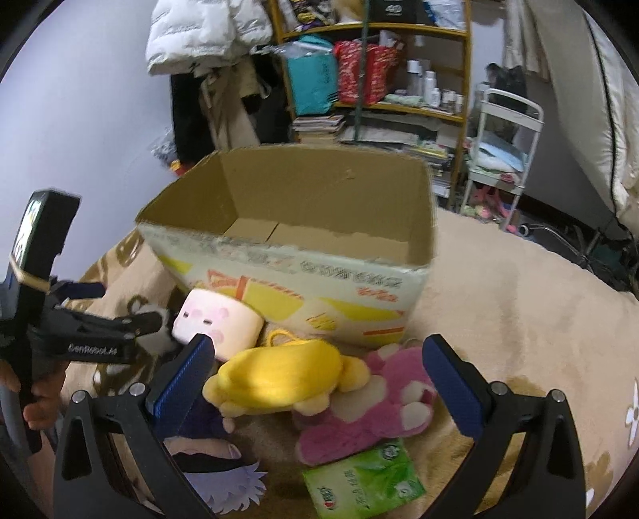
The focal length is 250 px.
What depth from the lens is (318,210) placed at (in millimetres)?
288

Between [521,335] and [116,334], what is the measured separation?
0.352m

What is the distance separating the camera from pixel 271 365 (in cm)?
14.3

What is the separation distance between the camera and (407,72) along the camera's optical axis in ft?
2.221

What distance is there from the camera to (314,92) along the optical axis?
0.747 m

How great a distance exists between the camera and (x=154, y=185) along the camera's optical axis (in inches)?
39.67

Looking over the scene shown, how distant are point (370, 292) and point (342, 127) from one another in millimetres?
932

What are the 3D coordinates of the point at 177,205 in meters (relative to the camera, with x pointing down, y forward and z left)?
(-0.063, 0.229, 0.151)

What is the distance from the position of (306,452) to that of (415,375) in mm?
89

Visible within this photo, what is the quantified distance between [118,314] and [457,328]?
0.413 metres

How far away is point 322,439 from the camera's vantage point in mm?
132

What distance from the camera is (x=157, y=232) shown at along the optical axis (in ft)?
0.567

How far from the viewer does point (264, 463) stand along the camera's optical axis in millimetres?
147

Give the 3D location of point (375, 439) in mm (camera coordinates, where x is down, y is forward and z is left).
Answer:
(118, 133, -39)

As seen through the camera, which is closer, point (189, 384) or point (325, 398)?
point (189, 384)

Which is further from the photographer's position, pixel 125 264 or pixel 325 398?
pixel 125 264

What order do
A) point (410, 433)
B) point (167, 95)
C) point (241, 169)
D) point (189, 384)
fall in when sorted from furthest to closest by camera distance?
point (167, 95) > point (241, 169) > point (410, 433) > point (189, 384)

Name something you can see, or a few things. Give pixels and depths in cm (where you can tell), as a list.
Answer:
- yellow plush [279,377]: 13.2 cm
- green packet [364,479]
- cardboard box [312,271]: 14.4 cm
- pink bear [368,407]: 14.1 cm
